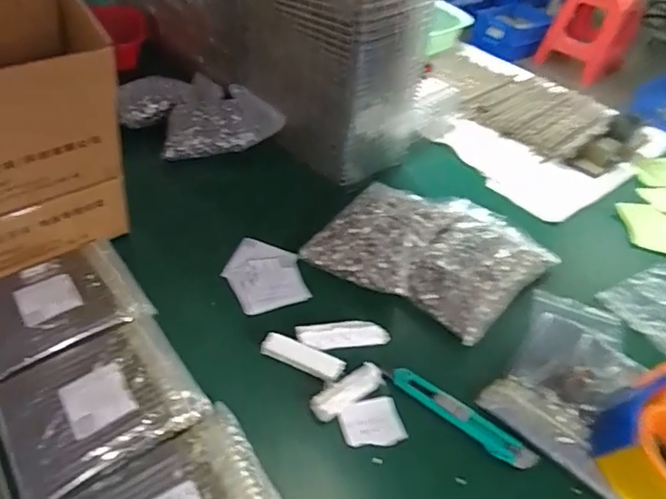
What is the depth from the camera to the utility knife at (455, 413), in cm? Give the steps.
Edges: (393, 371), (533, 467)
Physical span parallel to the image plane: about 17.8 cm
Apparent span = sqrt((533 - 393)^2 + (467 - 371)^2) = 170 px
Focal length: about 520 px
Distance from the camera = focal length * physical span / apparent span = 520 * 17.8 / 170 = 54.4 cm
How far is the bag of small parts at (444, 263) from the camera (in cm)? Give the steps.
Edges: (299, 252), (557, 262)
Physical span parallel to the image plane: about 35.6 cm
Apparent span = sqrt((557 - 299)^2 + (262 - 252)^2) = 258 px
Distance from the camera = focal length * physical span / apparent span = 520 * 35.6 / 258 = 71.8 cm
